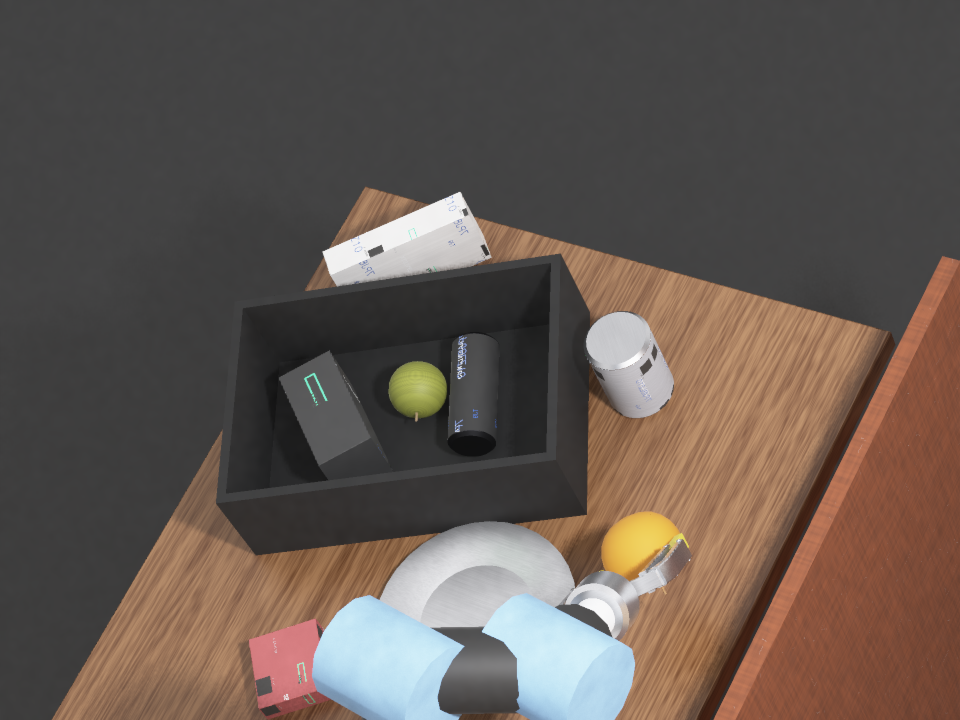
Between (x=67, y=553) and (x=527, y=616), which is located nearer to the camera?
(x=527, y=616)

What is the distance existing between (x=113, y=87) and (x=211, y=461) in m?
1.389

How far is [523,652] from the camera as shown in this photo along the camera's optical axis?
2.606m

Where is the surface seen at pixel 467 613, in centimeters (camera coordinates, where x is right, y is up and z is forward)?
(-1.3, -27.0, 311.3)

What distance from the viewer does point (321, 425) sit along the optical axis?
320.4cm

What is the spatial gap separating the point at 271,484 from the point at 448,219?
35.8 cm

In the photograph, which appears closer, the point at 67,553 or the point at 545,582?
the point at 545,582

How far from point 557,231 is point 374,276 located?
2.874 ft

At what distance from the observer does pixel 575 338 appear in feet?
10.478

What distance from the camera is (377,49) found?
4.452 meters

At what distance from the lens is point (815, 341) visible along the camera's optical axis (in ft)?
10.386

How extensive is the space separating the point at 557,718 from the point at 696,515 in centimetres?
55.3

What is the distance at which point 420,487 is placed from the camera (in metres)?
3.099

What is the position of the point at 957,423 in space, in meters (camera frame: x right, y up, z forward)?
(0.502, -0.067, 3.077)

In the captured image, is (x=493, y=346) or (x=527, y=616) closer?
(x=527, y=616)

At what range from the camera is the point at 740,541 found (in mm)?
3063

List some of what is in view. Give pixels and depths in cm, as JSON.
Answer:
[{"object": "can", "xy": [629, 364], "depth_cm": 309.2}]

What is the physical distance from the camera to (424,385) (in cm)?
321.6
